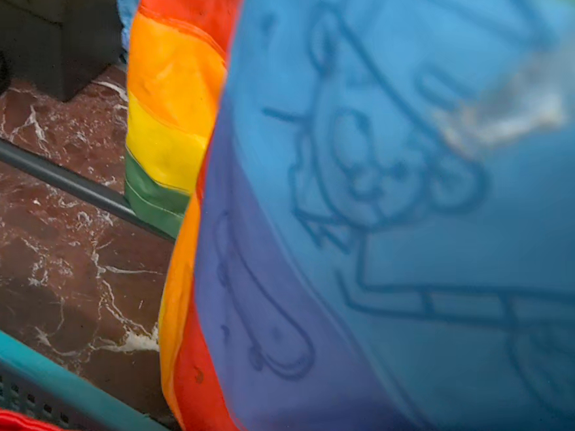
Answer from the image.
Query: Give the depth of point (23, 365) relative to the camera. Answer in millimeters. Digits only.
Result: 202
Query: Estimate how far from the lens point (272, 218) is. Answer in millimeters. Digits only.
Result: 87
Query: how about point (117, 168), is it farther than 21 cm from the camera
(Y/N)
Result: Y
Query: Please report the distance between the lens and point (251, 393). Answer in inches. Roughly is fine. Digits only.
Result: 4
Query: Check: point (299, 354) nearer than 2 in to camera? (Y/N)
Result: N
